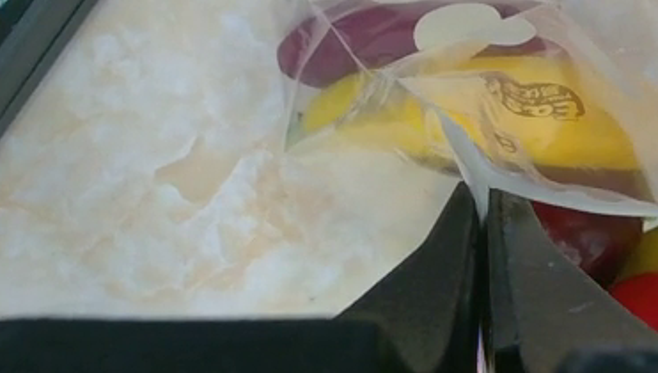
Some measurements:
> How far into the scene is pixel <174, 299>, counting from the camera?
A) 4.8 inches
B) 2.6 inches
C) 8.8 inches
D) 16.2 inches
D
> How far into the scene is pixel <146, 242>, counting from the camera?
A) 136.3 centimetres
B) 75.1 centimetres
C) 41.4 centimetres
C
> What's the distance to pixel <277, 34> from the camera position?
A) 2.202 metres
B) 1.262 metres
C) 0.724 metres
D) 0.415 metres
D
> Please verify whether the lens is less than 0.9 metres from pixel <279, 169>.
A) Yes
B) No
A
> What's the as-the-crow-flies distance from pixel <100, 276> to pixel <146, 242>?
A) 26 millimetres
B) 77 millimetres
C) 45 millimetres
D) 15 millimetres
A
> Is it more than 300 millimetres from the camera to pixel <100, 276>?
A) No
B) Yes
B
